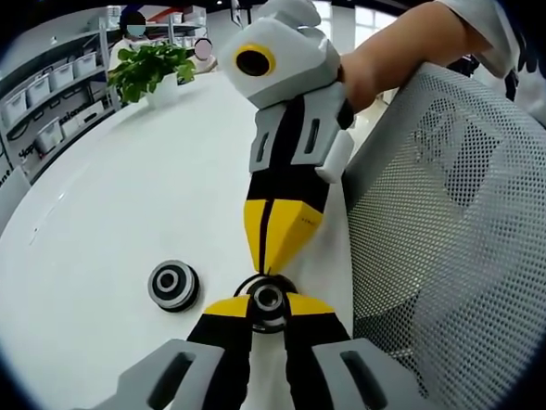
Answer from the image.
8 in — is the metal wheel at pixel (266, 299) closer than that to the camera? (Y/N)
Y.
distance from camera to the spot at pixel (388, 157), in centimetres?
Around 19.6 cm.
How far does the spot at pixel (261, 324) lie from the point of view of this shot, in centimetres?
Around 11.4 cm.
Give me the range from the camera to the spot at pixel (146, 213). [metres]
Around 0.209 m.
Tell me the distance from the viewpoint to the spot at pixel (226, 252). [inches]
Around 6.7 in.
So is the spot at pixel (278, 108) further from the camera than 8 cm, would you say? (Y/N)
Y.
